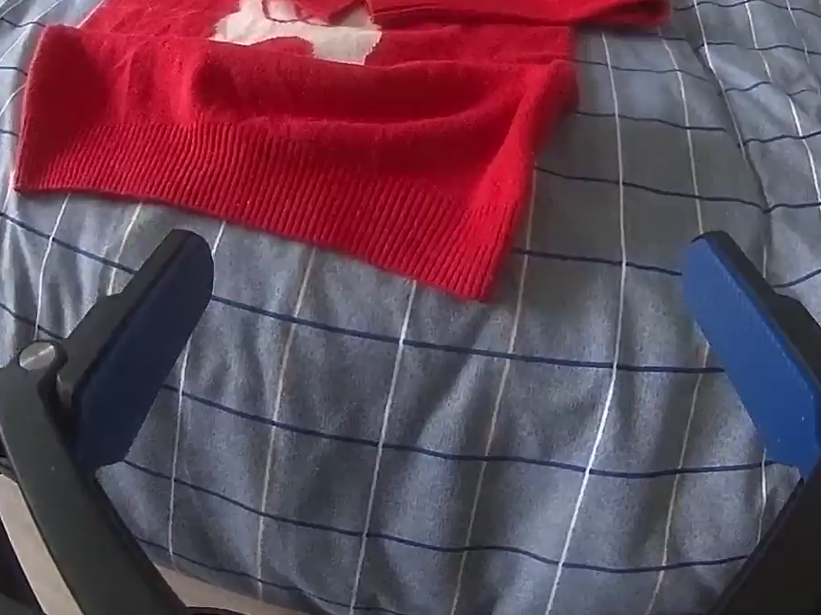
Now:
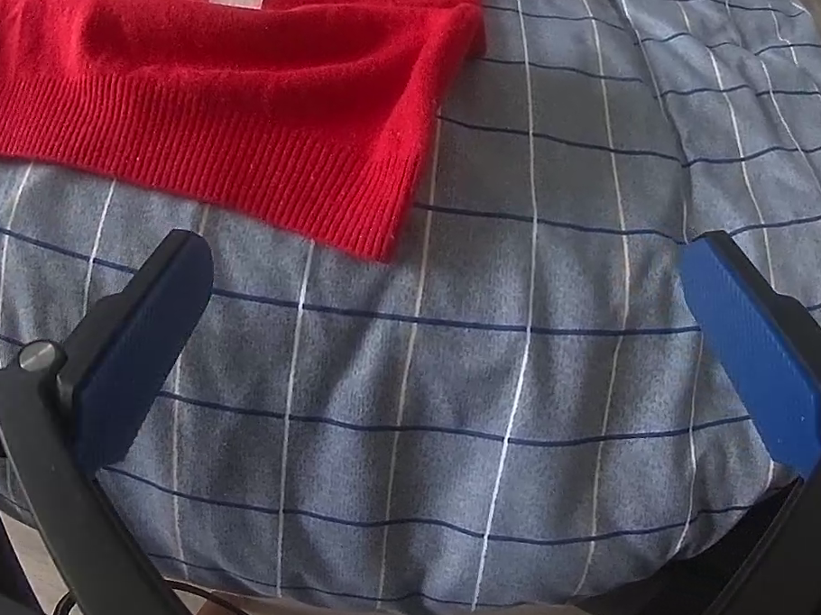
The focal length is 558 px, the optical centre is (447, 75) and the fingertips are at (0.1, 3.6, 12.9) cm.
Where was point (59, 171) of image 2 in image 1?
[169, 211]
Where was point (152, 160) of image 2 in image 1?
[262, 204]
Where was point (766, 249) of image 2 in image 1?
out of view
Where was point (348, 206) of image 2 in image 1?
[450, 251]
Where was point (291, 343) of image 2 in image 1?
[390, 376]
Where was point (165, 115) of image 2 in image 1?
[275, 163]
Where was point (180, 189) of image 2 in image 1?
[289, 232]
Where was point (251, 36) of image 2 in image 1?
[357, 90]
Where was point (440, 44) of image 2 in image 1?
[536, 99]
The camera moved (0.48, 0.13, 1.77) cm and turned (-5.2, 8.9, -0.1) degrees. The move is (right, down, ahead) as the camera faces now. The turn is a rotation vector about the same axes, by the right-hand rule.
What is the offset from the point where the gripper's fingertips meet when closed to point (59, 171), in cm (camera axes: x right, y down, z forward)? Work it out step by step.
In image 1: (169, 211)
Lens distortion: too large to triangulate
Depth by eye ≈ 20.9 cm
Right of the camera ≈ -17.9 cm
Down from the camera ≈ 4.4 cm
From the fingertips = (right, down, depth) - fingertips = (-17.9, 4.4, 20.9) - (0.1, 3.6, 12.9) = (-18.0, 0.8, 8.0) cm
If I closed now, would that point be between the fingertips? no
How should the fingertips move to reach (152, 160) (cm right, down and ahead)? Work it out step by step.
In image 1: (262, 204)
Lens distortion: too large to triangulate
Depth by eye ≈ 21.9 cm
Right of the camera ≈ -13.0 cm
Down from the camera ≈ 3.8 cm
From the fingertips = (right, down, depth) - fingertips = (-13.0, 3.8, 21.9) - (0.1, 3.6, 12.9) = (-13.1, 0.2, 9.0) cm
If I closed now, would that point be between the fingertips? no
